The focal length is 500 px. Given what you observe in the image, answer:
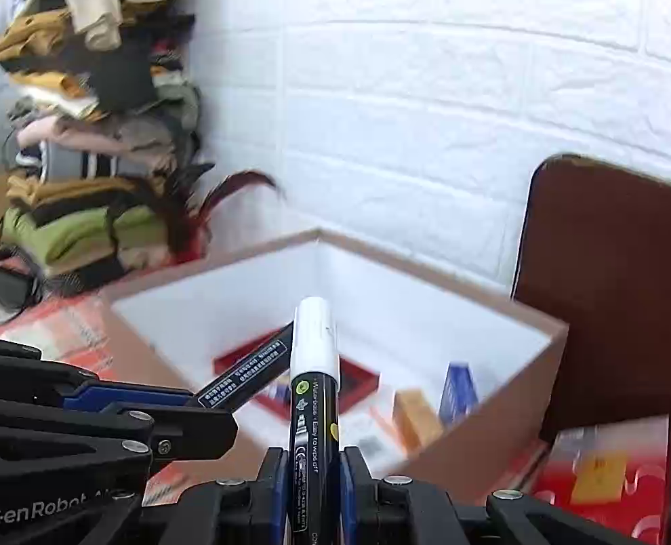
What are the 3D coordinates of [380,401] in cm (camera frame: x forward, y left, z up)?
(47.0, -4.3, -12.2)

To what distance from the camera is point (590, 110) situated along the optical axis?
355 mm

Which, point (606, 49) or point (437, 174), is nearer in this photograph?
point (606, 49)

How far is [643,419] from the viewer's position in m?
0.351

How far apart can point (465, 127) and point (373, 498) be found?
0.406 meters

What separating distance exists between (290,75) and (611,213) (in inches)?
15.34

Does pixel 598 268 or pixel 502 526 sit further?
pixel 598 268

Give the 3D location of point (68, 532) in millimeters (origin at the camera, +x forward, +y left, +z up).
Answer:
(72, 47, -45)

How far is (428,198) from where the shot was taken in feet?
1.611

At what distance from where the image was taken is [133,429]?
11.0 centimetres

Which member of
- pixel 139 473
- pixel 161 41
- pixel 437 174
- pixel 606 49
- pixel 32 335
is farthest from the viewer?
pixel 161 41

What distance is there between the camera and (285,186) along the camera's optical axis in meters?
0.629

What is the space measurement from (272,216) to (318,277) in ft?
0.411

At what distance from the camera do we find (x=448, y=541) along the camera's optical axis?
7.0 centimetres

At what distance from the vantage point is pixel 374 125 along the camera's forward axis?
0.509 m

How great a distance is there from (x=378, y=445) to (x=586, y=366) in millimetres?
189

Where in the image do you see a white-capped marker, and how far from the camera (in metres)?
(314, 414), 0.136 metres

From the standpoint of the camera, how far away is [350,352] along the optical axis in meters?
0.552
